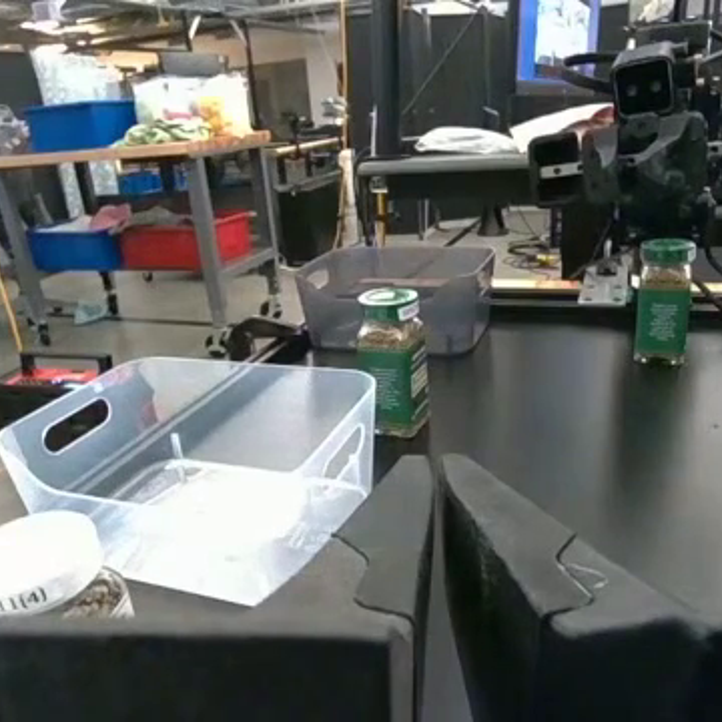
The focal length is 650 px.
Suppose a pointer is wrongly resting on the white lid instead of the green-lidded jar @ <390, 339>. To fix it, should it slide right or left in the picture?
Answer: right
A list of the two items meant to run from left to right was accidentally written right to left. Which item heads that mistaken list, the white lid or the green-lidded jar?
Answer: the green-lidded jar
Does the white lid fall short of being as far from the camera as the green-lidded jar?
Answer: yes
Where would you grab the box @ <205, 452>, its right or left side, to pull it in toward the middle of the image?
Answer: right
